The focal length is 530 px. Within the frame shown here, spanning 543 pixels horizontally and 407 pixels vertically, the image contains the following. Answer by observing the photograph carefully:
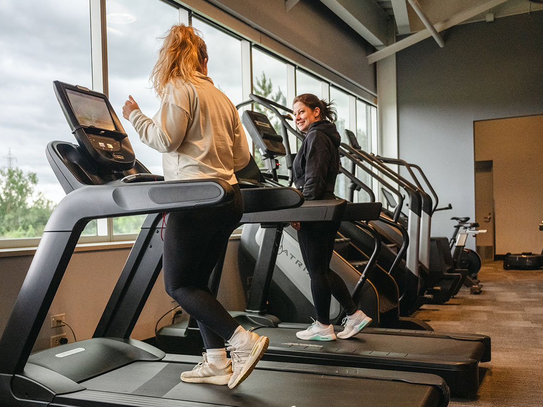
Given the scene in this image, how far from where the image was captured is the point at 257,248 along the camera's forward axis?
4.38m

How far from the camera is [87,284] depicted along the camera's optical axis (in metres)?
3.23

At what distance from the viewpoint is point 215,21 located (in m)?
4.88

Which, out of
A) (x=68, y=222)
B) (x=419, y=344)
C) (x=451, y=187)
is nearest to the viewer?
(x=68, y=222)

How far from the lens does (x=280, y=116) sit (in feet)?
14.1

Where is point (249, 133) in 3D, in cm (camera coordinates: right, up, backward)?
(-17, 54, -407)

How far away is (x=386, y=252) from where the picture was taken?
474 cm

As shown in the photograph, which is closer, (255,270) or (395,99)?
(255,270)

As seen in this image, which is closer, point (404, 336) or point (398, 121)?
point (404, 336)

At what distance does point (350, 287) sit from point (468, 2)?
231 inches

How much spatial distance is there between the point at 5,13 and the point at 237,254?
248 cm

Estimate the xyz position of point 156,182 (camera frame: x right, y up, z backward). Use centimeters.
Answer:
(-42, 8, -194)

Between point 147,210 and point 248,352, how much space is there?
650mm

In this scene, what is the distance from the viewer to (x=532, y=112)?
835 cm

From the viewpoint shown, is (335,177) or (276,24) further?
(276,24)

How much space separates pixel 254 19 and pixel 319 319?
343cm

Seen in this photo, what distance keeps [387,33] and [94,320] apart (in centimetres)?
758

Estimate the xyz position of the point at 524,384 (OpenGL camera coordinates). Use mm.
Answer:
(1313, -942, -2743)

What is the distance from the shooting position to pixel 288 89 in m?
6.47

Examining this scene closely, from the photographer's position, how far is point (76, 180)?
2281 millimetres

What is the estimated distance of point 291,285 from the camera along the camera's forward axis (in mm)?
3973

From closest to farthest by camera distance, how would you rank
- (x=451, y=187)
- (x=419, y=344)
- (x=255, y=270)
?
(x=419, y=344) < (x=255, y=270) < (x=451, y=187)

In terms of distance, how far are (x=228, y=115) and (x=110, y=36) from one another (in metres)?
2.12
